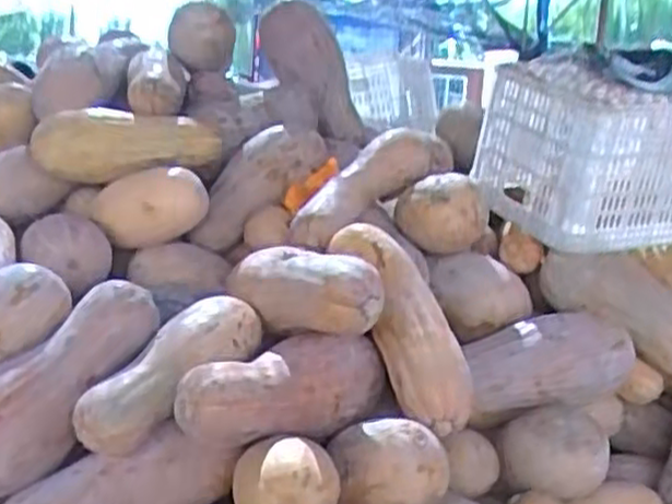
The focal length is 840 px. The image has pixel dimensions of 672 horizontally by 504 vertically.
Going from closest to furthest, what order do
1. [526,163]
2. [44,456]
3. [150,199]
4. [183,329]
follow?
[44,456]
[183,329]
[150,199]
[526,163]

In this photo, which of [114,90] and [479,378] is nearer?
[479,378]

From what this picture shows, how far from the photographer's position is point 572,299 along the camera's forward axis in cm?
170.0

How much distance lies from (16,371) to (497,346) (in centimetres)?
82.0

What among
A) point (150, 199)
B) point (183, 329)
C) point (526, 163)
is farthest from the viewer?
point (526, 163)

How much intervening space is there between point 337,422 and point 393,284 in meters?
0.275

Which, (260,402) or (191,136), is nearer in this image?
(260,402)

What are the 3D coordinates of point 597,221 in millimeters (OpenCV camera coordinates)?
(524, -61, 1682)

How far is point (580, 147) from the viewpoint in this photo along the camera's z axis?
5.341ft

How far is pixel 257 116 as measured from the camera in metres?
1.810

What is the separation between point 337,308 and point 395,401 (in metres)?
0.329

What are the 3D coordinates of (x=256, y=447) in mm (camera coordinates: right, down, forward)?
(-117, 286, 1223)

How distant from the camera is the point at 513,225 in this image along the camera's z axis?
1.760 meters

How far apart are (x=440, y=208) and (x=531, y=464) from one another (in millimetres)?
524

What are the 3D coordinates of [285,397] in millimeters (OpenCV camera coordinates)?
(-74, 215, 1240)

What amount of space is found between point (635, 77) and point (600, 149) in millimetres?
380

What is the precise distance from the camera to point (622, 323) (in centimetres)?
160.9

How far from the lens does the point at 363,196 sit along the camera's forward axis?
69.13 inches

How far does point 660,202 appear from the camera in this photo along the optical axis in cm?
173.1

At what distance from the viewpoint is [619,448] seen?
5.760ft

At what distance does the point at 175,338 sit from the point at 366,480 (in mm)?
367

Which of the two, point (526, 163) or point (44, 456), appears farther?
point (526, 163)

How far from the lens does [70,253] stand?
144.3cm
